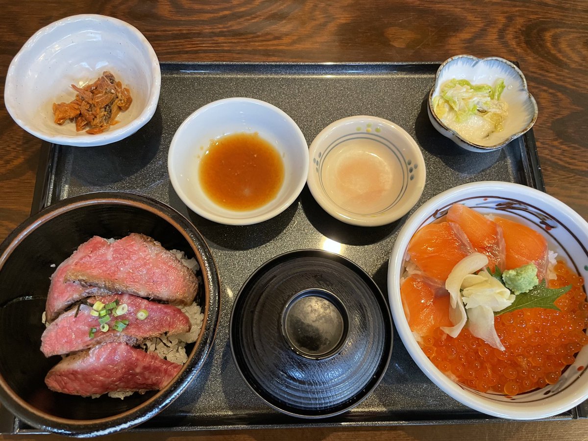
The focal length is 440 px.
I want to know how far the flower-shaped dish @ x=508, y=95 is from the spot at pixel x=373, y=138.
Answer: They're about 11.6 centimeters apart.
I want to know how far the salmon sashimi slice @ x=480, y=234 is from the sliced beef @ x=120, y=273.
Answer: They're about 22.2 centimeters apart.
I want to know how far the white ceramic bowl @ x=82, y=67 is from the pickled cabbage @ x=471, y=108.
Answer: They're about 30.7 centimeters apart.
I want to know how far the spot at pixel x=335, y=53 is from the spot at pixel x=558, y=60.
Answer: They're about 20.1 centimeters apart.
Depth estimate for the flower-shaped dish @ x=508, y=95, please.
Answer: Somewhere near 35.2 centimeters.
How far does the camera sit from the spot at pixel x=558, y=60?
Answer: I'd estimate 39.4 centimeters.
